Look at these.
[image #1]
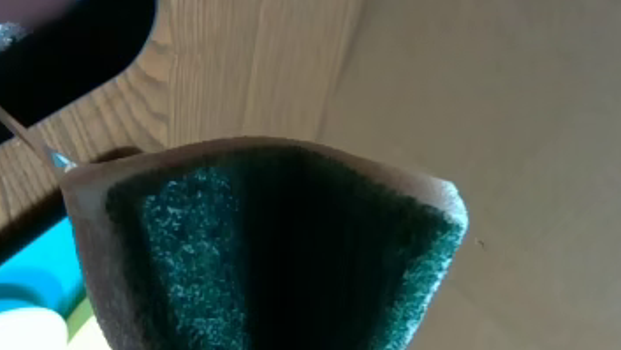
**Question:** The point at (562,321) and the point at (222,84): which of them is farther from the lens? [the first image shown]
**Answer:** point at (562,321)

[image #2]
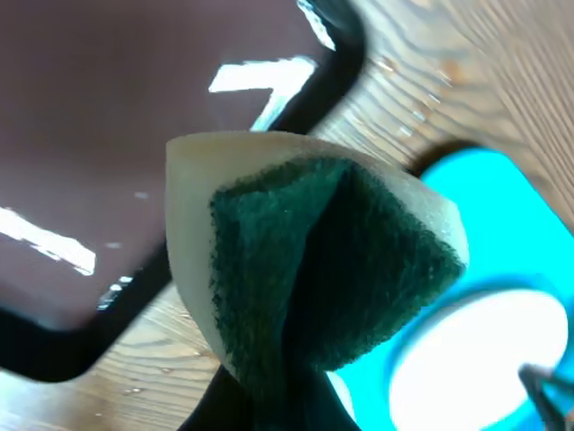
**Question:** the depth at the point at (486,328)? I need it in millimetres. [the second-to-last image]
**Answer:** 672

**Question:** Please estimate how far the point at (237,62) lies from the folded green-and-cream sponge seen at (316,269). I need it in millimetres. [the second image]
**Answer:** 170

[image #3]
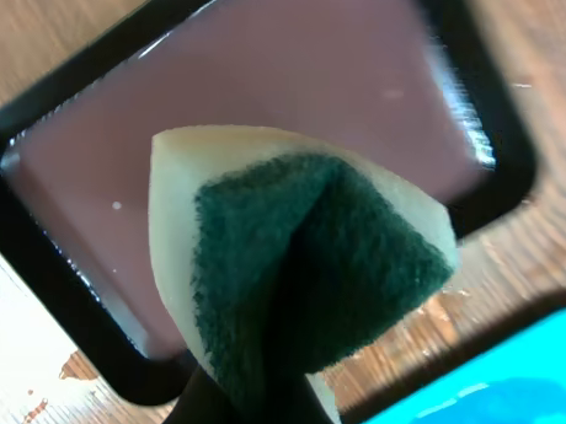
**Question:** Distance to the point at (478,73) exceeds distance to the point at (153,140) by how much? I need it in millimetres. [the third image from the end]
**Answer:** 127

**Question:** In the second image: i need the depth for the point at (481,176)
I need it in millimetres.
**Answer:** 286

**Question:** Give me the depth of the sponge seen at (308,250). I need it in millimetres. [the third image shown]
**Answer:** 65

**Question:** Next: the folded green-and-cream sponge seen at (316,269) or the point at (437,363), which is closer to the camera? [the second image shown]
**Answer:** folded green-and-cream sponge seen at (316,269)

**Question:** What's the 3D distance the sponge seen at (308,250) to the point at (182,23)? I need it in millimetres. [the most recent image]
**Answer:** 197

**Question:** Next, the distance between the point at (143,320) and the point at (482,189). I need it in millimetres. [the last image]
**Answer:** 227

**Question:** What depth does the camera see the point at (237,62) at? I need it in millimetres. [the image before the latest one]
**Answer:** 207

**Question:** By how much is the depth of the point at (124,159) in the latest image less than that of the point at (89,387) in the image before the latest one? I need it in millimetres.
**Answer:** 58

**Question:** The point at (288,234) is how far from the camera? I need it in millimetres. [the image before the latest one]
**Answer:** 62

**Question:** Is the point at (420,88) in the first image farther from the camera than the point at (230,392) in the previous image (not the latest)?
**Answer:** Yep.

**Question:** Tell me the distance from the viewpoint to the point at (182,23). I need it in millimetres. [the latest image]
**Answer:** 217

